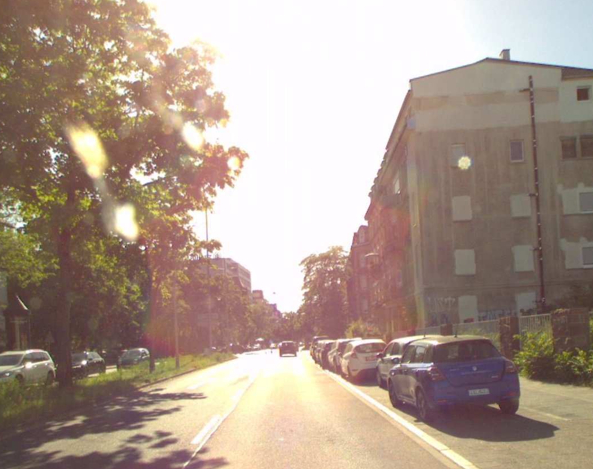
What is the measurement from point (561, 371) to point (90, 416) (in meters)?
11.6

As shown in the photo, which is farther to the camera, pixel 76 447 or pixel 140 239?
pixel 140 239

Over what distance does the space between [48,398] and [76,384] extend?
276cm

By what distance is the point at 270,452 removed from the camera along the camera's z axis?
704 cm

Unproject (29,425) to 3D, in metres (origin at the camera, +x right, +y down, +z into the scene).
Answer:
(-5.10, 3.56, 9.82)

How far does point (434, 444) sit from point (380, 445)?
31.3 inches

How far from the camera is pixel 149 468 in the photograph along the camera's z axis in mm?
6221

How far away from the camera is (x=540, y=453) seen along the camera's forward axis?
645cm

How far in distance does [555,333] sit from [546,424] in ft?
22.6

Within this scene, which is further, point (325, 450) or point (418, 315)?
point (418, 315)

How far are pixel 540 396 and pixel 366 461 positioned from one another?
6.31 m

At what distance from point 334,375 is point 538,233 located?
22.5 metres

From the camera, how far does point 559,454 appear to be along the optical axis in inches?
250

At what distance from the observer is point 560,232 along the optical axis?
125 feet

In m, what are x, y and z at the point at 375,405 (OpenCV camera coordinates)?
(1.80, 3.85, 12.12)

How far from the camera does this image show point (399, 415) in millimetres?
10374

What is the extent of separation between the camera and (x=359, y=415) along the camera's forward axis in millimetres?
10526

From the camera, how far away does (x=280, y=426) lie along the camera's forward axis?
9.30 metres

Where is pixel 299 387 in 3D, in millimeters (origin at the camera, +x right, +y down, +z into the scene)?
(69, 4813, 17008)

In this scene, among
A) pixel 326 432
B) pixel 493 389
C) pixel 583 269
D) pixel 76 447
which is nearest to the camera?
pixel 76 447

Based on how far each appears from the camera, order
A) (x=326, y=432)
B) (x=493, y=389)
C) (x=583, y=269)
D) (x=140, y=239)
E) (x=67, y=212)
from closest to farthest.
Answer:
(x=326, y=432), (x=493, y=389), (x=67, y=212), (x=140, y=239), (x=583, y=269)

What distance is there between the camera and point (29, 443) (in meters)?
7.97

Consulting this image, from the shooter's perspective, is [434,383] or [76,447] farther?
[434,383]
